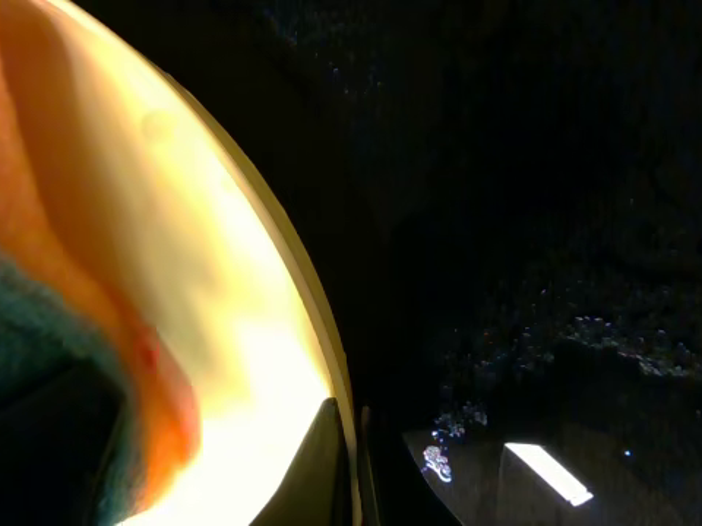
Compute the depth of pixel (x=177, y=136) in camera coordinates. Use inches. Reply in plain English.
Seen from the camera, pixel (x=177, y=136) lies at a depth of 3.8 in.
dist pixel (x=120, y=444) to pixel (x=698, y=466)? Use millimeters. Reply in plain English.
Between pixel (x=120, y=444) and pixel (x=698, y=466), the distance is 117 mm.
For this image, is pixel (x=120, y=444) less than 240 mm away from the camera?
yes
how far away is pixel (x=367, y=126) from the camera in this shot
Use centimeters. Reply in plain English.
Pixel (x=367, y=126) appears at a camera distance of 8.5 cm.
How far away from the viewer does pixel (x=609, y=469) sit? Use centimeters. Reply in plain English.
The range from the camera to pixel (x=609, y=469) is 8.9 cm.
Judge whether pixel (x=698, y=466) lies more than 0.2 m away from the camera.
no
